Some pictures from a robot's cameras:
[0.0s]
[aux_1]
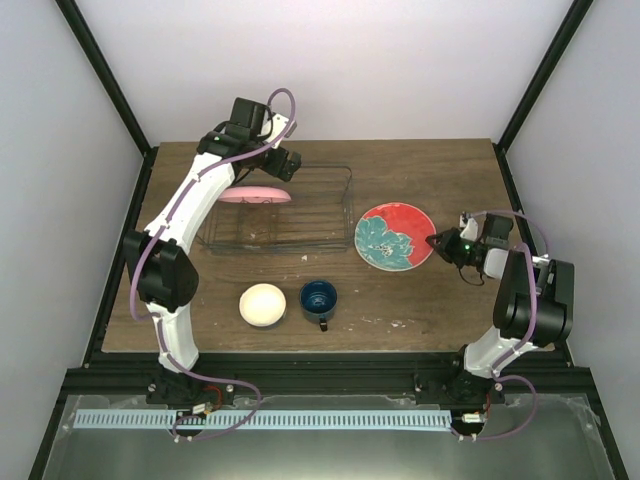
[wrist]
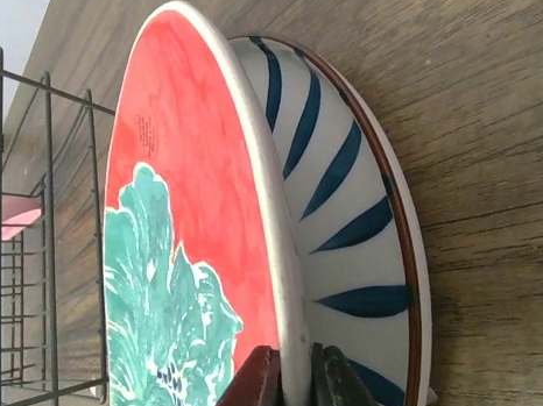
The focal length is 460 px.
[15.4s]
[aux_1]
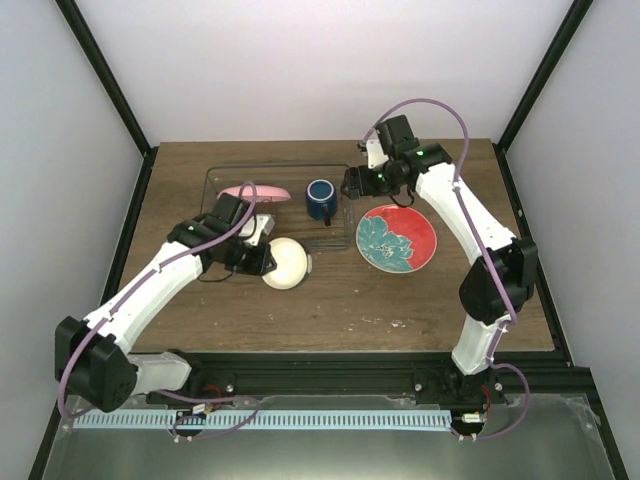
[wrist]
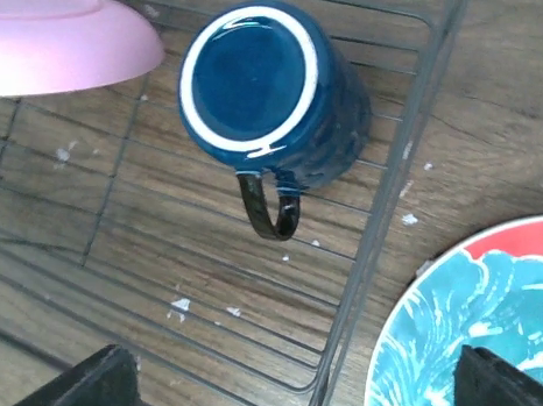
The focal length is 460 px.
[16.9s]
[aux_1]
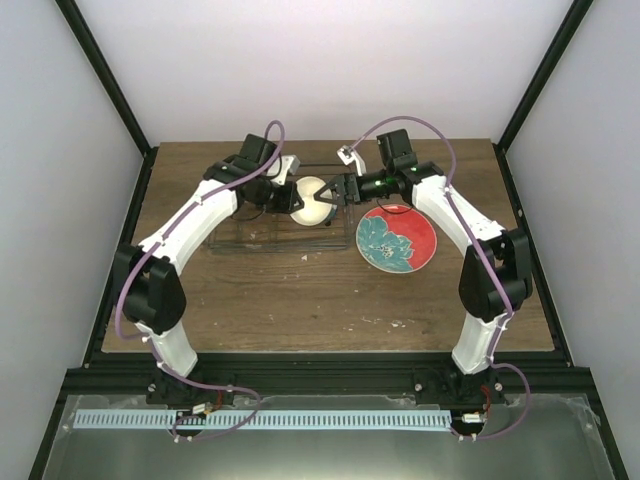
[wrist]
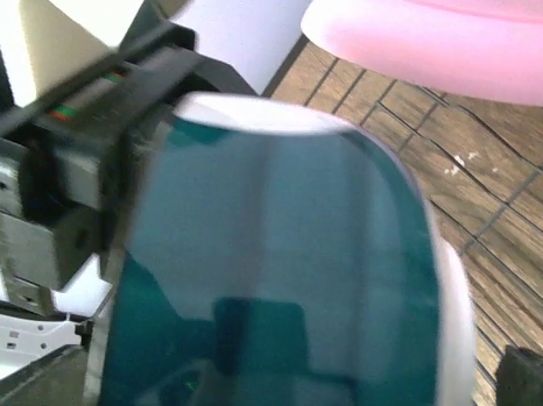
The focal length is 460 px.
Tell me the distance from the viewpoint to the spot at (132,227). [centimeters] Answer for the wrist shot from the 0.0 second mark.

24.2 cm

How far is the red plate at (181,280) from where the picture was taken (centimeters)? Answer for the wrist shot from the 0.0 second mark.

20.5 cm

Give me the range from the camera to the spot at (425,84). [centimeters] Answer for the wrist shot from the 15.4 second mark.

29.4 cm

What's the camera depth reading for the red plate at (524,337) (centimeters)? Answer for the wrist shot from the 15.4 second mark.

24.4 cm

